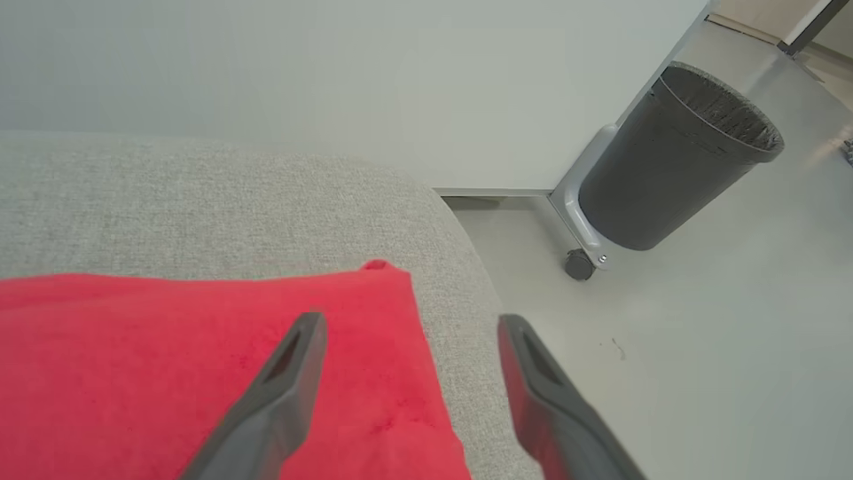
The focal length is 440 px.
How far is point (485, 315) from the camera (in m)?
0.274
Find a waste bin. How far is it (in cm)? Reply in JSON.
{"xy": [669, 166], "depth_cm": 81.5}
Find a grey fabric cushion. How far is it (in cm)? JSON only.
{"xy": [94, 202], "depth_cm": 22.1}
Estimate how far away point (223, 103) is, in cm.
53.3
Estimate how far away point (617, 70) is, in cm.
67.8
